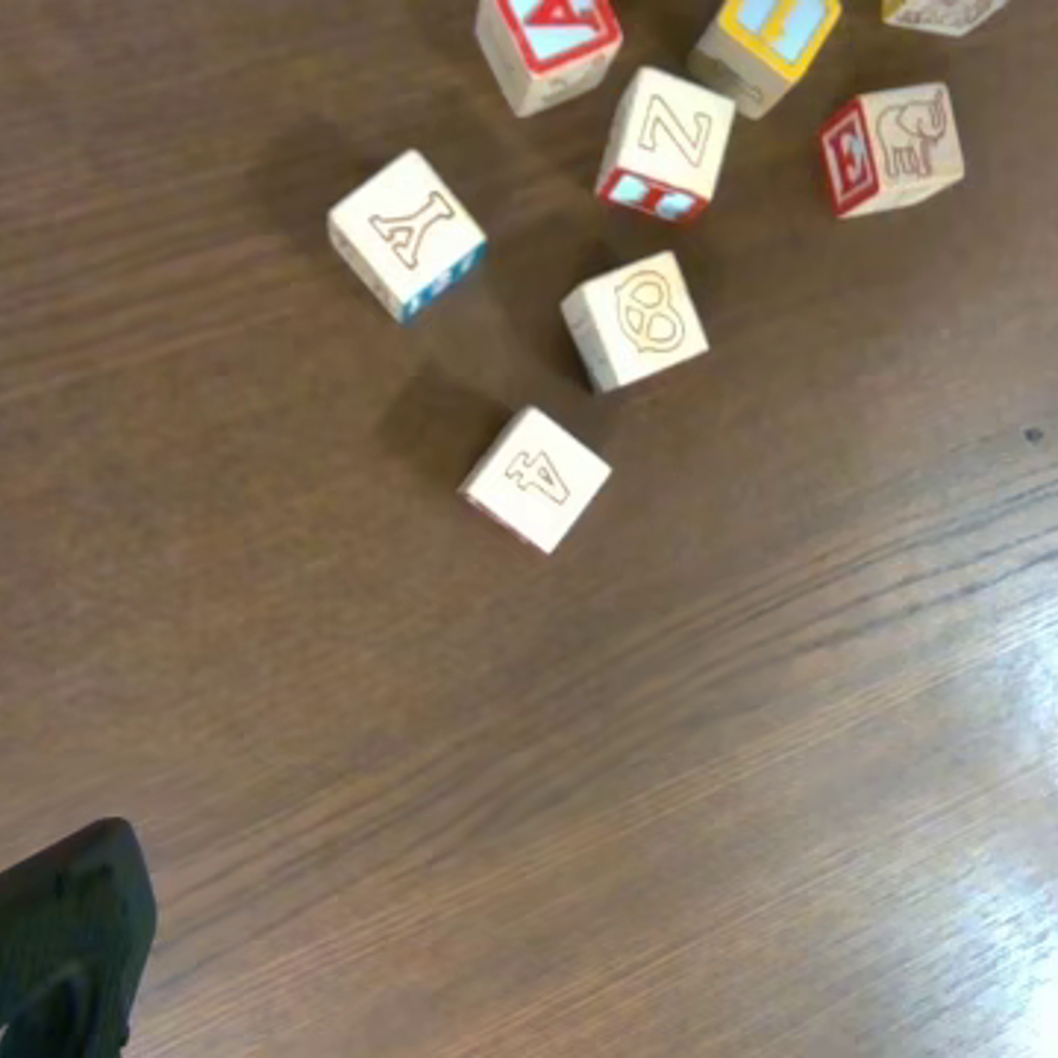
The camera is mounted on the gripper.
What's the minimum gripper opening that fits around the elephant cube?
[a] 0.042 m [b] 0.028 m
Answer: [a] 0.042 m
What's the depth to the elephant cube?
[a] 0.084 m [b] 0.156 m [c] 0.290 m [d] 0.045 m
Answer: [c] 0.290 m
